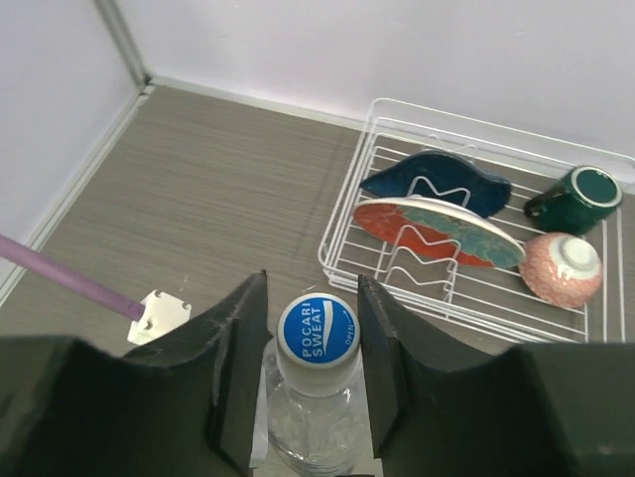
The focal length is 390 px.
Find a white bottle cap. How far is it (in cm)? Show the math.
Position in the image: (318, 327)
Endpoints: (318, 293), (318, 396)
Size in the image = 396 - 293 = 103 px
Actual size ≈ 3.6 cm
Depth = focal length × actual size / size in the image = 390 × 3.6 / 103 = 13.6 cm
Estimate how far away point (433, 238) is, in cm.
53.2
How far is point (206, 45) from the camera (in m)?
0.71
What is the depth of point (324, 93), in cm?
72.0
